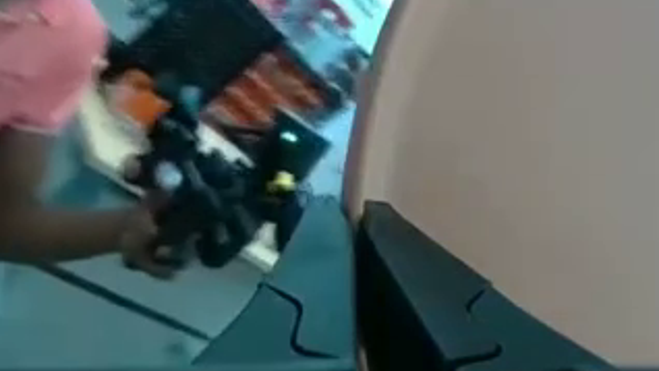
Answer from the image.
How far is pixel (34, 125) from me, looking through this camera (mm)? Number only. 803
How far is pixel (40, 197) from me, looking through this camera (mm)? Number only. 844
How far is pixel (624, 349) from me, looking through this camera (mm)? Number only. 140
